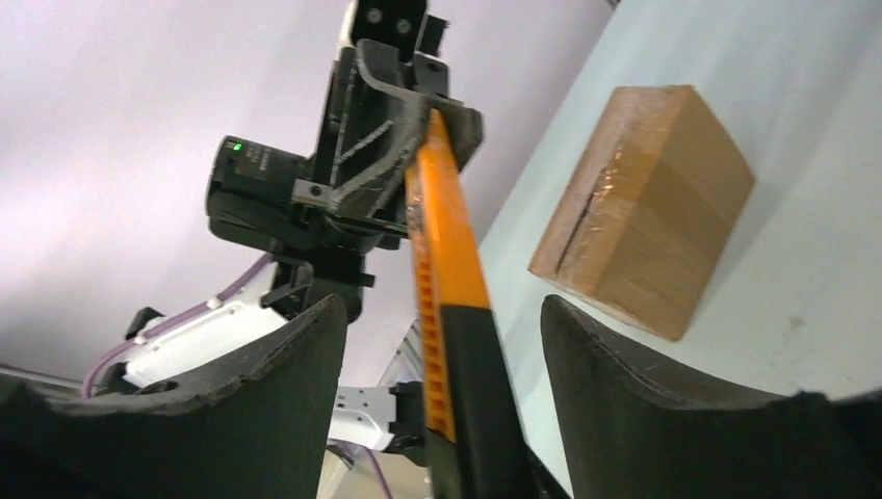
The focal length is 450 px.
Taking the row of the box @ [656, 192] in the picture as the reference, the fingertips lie below it.
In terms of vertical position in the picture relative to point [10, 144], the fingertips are further down.
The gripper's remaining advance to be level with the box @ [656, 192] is 7.5 in.
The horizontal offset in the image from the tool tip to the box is 6.9 in right.
